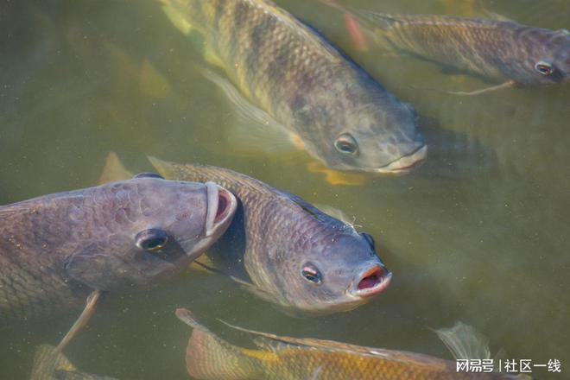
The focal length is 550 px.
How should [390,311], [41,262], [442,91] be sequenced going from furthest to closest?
[442,91], [390,311], [41,262]

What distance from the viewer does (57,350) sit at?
3998mm

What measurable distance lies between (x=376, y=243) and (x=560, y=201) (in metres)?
1.63

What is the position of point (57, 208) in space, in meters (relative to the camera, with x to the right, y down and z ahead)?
(-1.49, 0.12, 3.61)

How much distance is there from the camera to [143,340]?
4281 millimetres

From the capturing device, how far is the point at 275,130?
4.82m

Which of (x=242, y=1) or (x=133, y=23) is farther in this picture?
(x=133, y=23)

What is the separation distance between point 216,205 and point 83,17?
127 inches

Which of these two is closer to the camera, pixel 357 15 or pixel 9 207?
pixel 9 207

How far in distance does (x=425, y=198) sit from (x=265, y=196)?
1718mm

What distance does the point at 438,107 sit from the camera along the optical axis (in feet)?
16.9

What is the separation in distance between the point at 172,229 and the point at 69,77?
2667 mm

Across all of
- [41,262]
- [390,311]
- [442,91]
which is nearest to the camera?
[41,262]

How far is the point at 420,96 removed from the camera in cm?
523

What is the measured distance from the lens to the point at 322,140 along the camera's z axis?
4.54 metres

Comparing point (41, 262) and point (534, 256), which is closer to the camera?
point (41, 262)

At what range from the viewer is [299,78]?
14.6ft

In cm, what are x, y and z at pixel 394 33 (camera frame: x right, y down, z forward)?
(105, -150, 526)

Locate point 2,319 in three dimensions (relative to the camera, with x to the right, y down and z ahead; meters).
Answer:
(-2.00, 0.91, 3.89)

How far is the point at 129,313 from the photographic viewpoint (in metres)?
4.31

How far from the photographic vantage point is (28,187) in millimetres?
4773

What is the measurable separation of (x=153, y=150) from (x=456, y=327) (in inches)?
117

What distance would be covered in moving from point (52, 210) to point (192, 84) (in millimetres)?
2190
